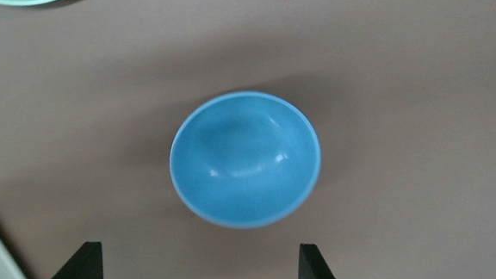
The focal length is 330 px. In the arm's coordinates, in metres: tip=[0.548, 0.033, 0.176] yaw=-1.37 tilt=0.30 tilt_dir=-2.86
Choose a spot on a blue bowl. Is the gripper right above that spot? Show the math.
Blue bowl: at (246, 151)
Spot straight below the gripper: (207, 125)
Gap right in the picture ~ 0.039 m
Gap up in the picture ~ -0.031 m
Picture right, in the arm's axes = (cos(yaw), sin(yaw)) = (cos(-1.37), sin(-1.37)) = (0.199, -0.980)
Picture up, in the arm's axes = (-sin(yaw), cos(yaw)) = (0.980, 0.199)
Move = gap right * picture right + gap up * picture up = 0.039 * (0.199, -0.980) + (-0.031) * (0.980, 0.199) = (-0.023, -0.044) m
Target = tip + move = (0.548, 0.033) + (-0.023, -0.044) = (0.525, -0.011) m
Distance to move = sqrt((-0.023)**2 + (-0.044)**2) = 0.050 m
Lined up (within 0.02 m)? 0.050 >= 0.02, so no
